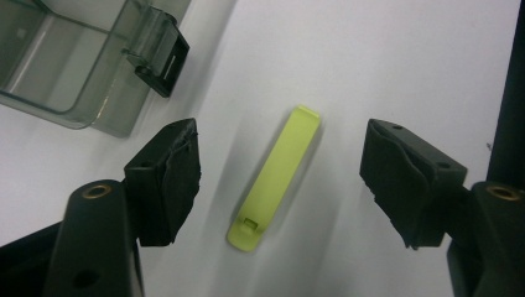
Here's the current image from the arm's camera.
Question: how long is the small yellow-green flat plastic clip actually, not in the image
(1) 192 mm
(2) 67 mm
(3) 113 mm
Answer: (2)

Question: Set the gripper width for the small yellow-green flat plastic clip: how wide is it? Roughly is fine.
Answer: 14 mm

